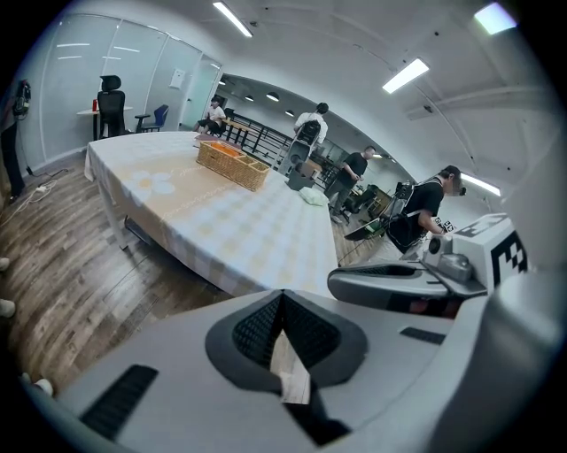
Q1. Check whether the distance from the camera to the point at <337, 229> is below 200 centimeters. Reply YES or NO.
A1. NO

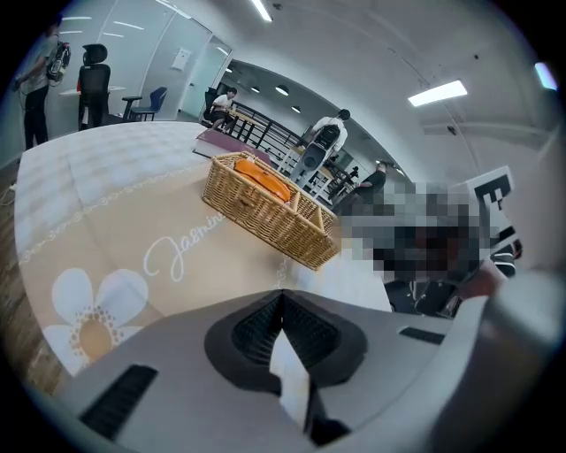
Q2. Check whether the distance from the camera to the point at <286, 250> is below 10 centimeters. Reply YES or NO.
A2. NO

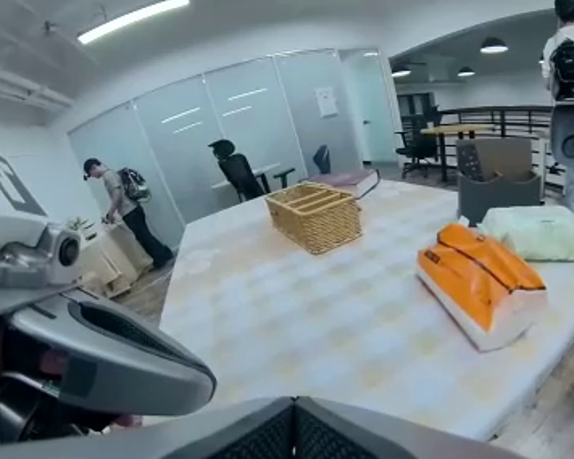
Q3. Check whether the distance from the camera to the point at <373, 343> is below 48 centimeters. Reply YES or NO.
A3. YES

